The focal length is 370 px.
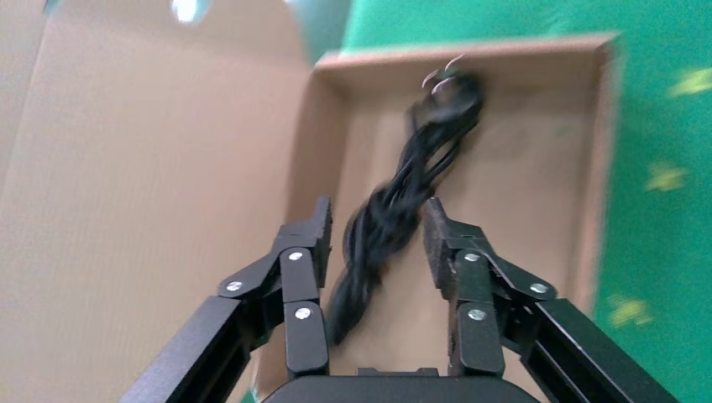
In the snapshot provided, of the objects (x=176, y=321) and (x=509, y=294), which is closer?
(x=509, y=294)

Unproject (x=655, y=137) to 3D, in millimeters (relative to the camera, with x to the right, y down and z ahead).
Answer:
(161, -37, 195)

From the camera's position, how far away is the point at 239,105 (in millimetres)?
230

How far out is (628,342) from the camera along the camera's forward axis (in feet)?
0.62

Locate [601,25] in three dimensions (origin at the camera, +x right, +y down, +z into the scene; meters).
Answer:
(0.145, -0.107, 0.214)

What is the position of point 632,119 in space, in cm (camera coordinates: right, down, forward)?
(15.3, -4.8, 20.1)

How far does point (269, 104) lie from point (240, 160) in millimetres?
41

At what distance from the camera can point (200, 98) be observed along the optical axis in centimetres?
22.1

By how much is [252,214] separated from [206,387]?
160 millimetres

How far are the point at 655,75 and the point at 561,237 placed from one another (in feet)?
0.34

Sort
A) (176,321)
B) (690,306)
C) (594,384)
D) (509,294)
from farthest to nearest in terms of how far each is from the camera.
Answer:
1. (176,321)
2. (690,306)
3. (509,294)
4. (594,384)

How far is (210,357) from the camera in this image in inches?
3.39

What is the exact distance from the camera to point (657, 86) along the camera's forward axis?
7.78 inches

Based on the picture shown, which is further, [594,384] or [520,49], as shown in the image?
[520,49]

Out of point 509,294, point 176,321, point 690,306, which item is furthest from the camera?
point 176,321

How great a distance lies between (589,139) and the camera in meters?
0.20

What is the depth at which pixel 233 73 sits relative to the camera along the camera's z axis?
22.8cm

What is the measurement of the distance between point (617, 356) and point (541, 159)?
153mm

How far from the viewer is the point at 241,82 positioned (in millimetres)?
230

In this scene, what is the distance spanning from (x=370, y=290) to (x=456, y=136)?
113mm

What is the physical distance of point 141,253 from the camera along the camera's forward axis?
21.2 cm

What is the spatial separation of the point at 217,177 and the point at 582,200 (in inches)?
8.37

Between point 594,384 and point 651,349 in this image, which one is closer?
point 594,384
